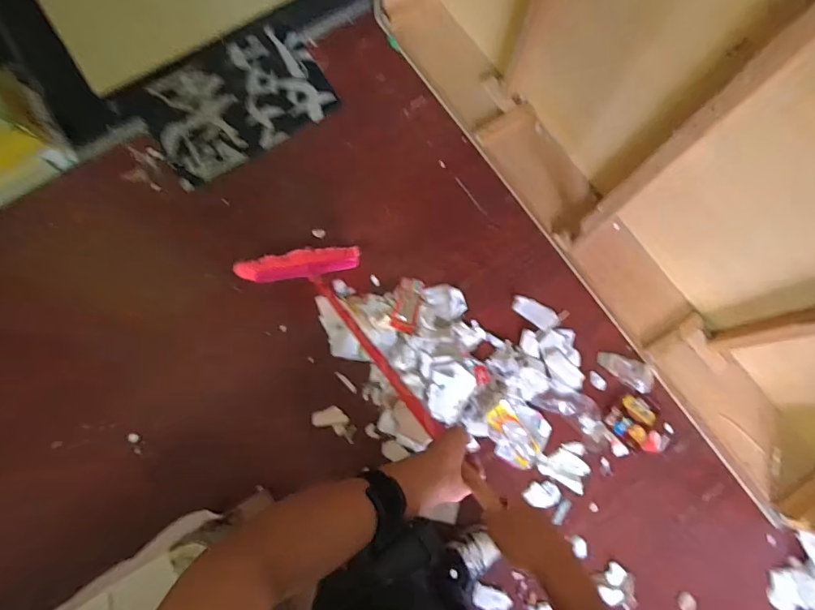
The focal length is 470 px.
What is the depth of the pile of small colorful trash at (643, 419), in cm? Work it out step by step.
Edges: (615, 404), (665, 449)
Actual span: about 19.3 cm
Span in the image = sqrt((665 - 615)^2 + (449 - 404)^2) = 67 px
Distance from the camera = focal length * actual span / span in the image = 470 * 19.3 / 67 = 135.4 cm
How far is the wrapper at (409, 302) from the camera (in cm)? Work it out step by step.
Edges: (411, 278), (403, 333)
Actual span: about 16.4 cm
Span in the image = sqrt((411 - 403)^2 + (333 - 278)^2) = 56 px
Distance from the camera = focal length * actual span / span in the image = 470 * 16.4 / 56 = 137.6 cm
